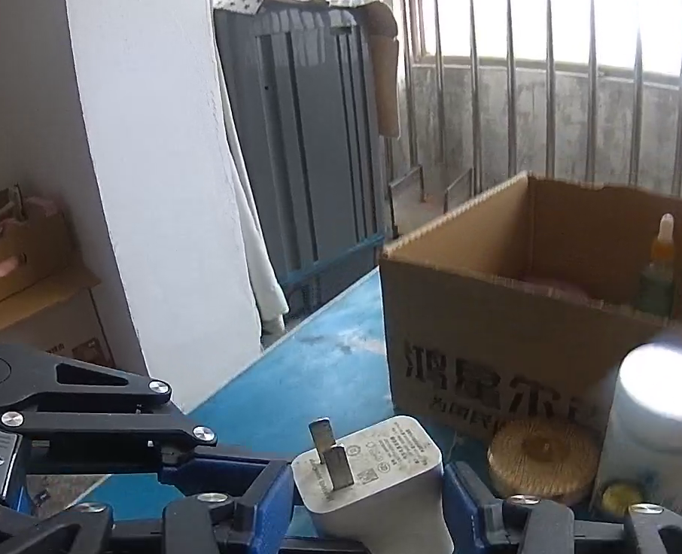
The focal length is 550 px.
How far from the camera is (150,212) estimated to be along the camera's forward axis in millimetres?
1011

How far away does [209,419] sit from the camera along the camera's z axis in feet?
1.309

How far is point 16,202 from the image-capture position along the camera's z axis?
44.89 inches

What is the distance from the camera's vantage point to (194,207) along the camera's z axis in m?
1.090

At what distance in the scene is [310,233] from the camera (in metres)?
1.423

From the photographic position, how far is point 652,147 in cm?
157.1

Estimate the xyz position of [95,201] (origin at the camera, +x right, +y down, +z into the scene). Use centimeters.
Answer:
(-44.7, -14.5, 94.3)

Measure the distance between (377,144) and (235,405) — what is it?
1213mm

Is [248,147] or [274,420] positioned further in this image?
[248,147]

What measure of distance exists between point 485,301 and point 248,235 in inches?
39.34

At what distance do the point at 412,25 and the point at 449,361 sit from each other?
2016mm

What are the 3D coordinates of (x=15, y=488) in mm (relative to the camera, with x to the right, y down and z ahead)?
(-87, 53, 121)

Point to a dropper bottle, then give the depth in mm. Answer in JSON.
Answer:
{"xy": [659, 278], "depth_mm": 398}

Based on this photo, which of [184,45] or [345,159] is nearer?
[184,45]

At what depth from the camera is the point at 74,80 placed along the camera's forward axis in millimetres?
835

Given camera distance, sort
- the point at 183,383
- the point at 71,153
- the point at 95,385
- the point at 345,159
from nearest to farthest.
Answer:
1. the point at 95,385
2. the point at 71,153
3. the point at 183,383
4. the point at 345,159

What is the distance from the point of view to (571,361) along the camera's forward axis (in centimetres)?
27.1

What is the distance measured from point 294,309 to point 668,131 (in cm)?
128.7

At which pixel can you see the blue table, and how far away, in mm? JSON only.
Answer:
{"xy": [313, 368], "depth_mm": 443}
